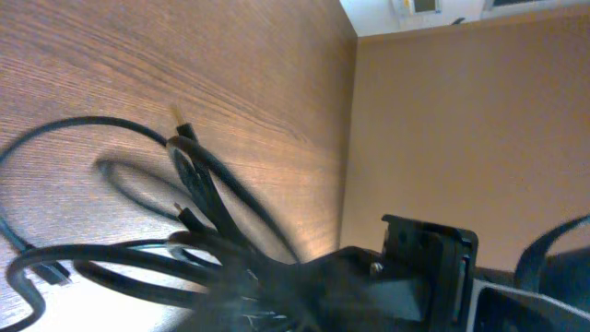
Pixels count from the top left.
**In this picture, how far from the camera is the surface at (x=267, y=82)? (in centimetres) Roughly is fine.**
52 cm

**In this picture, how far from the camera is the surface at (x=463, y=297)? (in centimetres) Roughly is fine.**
14 cm

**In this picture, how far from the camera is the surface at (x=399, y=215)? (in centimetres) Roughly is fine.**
94 cm

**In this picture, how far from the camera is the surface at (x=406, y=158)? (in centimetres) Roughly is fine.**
95 cm

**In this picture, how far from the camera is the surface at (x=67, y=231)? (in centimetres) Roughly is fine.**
25 cm

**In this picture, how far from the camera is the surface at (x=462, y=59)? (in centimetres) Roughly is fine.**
90 cm

